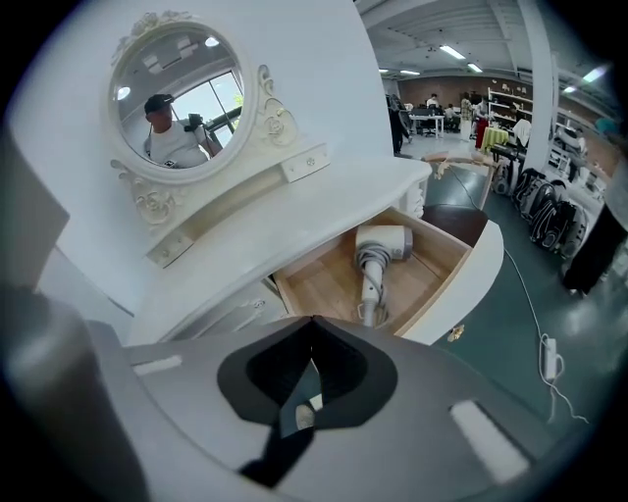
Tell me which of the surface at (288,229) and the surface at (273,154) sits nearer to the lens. It's the surface at (288,229).
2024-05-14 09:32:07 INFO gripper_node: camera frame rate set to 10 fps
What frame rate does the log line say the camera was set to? The log line says the camera frame rate was set to 10 fps.
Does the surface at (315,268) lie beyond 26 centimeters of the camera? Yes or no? Yes
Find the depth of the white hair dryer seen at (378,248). 27.6 centimeters or so.
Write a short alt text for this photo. A wide-angle view of a white vanity with its drawer open, showing a hair dryer inside.
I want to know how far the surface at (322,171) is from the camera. Depth: 48.2 centimeters.
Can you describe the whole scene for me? A white dressing table with an ornate mirror stands against a pale wall, and its open drawer holds a white hair dryer with its cord wrapped around it. A person in a dark cap is reflected in the mirror. Behind the table is a large room with a green floor, ceiling lights, shelves and a few people.
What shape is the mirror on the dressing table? The mirror is rounded, close to a circle or oval.
